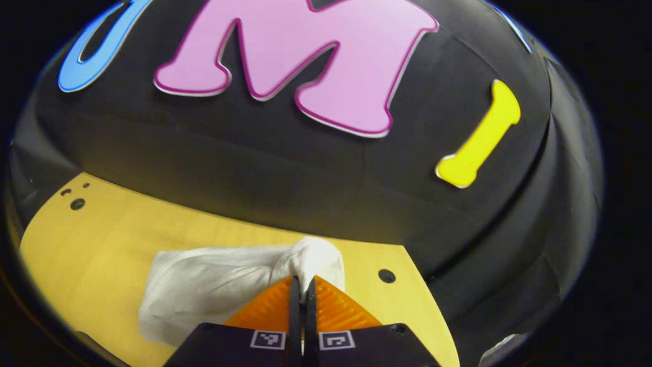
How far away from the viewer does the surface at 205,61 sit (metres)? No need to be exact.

That's 0.17 m.

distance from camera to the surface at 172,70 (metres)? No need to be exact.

The depth is 0.17 m.

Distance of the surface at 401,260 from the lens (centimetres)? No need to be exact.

Around 51 cm.

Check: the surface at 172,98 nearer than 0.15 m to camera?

no

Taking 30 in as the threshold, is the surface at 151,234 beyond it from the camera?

no

